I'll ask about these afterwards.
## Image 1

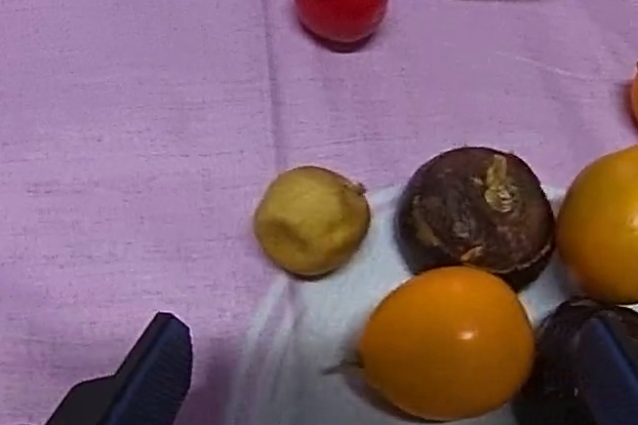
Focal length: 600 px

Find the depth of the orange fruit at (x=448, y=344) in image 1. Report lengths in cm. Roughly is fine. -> 12
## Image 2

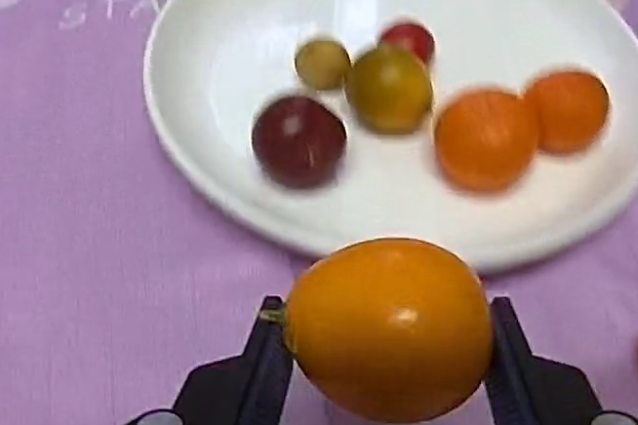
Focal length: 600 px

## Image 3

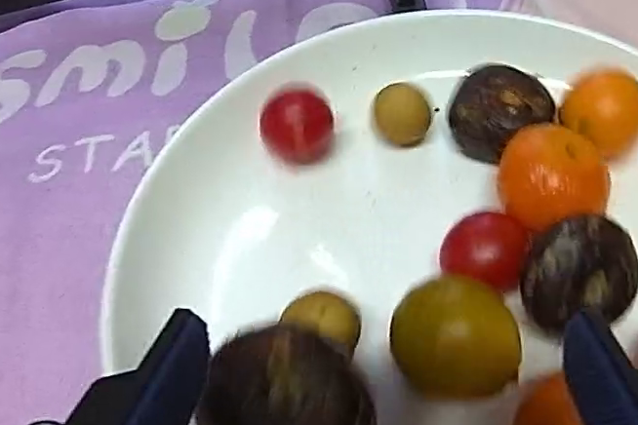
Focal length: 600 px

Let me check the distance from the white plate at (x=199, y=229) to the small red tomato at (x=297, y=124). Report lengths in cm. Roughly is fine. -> 5
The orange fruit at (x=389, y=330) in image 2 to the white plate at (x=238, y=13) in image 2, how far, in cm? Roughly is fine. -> 26
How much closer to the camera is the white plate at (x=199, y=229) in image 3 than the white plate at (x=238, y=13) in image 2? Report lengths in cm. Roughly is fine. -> 10
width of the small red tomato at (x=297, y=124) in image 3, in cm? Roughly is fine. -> 3
